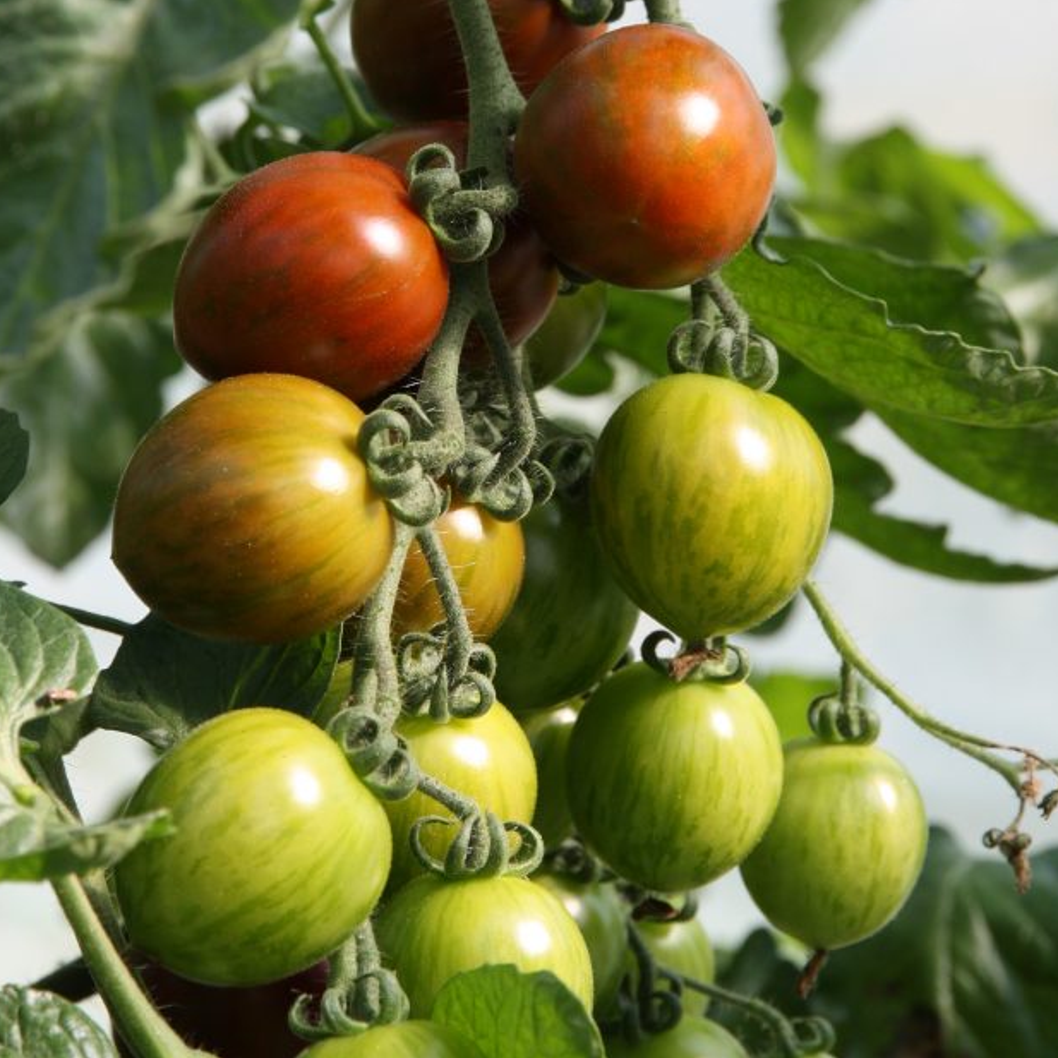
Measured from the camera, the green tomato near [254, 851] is 50.1 cm away.
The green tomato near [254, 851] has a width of 4.0 cm.
